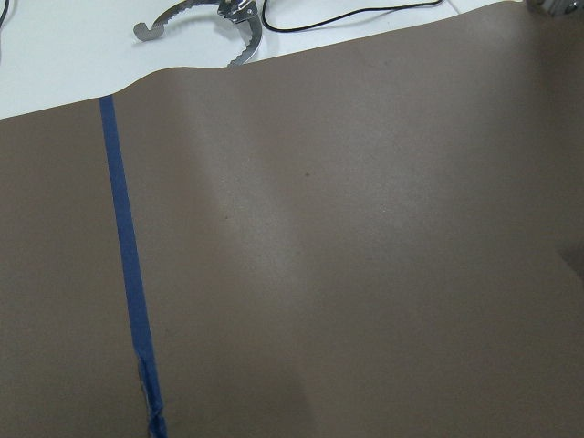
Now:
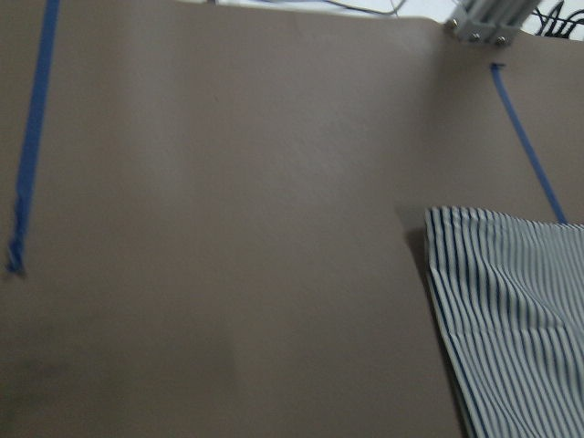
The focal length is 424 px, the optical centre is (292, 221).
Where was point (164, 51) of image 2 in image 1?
[319, 227]
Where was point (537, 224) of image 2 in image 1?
out of view
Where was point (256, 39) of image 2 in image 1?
[404, 163]
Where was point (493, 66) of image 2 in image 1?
out of view
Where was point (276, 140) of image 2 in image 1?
[489, 289]
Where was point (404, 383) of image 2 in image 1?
out of view
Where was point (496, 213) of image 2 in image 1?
out of view
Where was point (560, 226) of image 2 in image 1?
out of view
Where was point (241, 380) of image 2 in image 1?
out of view
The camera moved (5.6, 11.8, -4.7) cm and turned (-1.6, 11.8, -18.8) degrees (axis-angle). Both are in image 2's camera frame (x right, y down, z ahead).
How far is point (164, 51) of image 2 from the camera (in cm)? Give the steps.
Same point in image 1: (319, 227)
Lens distortion: small
Corrected for the turn = (319, 227) rotated by (1.6, -11.8, 18.8) degrees = (231, 209)
Disparity in y = 209 - 51 = 158 px
Pixels from centre = 209 - 221 = -12 px
Depth = (focal length * move down - pixels from centre * move ahead) / disparity = (424 * 11.8 - (-12) * (-4.7)) / 158 = (5003.2 - 56.4) / 158 = 4946.8 / 158 = 31.3 cm
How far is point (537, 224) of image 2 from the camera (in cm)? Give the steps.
Same point in image 1: out of view, so can't triangulate
Depth ~ 36.3 cm
